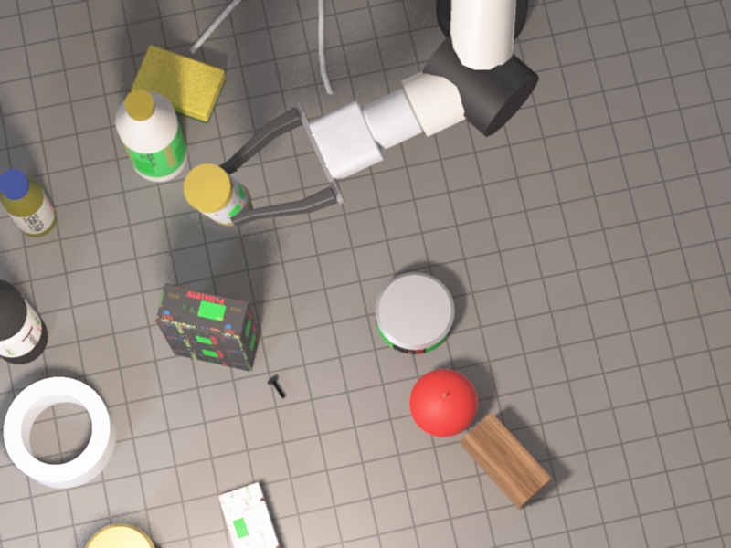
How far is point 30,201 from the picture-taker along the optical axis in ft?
6.20

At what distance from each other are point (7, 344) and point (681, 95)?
78.8 cm

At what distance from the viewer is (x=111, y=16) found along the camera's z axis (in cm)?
205.0

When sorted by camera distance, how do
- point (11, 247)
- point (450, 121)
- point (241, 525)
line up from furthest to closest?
point (11, 247) → point (241, 525) → point (450, 121)

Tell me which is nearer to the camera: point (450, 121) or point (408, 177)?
point (450, 121)

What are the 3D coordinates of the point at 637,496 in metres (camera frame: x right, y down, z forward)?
(0.287, 0.235, 1.904)

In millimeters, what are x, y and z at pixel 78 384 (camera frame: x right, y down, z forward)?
(-302, 116, 1894)

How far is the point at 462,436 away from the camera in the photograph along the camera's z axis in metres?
1.92

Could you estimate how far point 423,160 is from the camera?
2.00m

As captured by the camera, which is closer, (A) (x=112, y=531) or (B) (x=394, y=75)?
(A) (x=112, y=531)

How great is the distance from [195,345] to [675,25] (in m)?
0.66

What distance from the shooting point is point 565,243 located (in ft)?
6.48

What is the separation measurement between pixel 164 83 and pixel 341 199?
0.34 m

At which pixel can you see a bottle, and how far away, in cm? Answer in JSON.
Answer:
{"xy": [152, 135], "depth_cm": 187.7}

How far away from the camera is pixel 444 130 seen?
2010 millimetres

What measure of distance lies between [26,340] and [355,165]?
40.6 centimetres

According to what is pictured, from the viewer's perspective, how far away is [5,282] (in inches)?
71.72

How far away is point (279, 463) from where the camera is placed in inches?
75.52
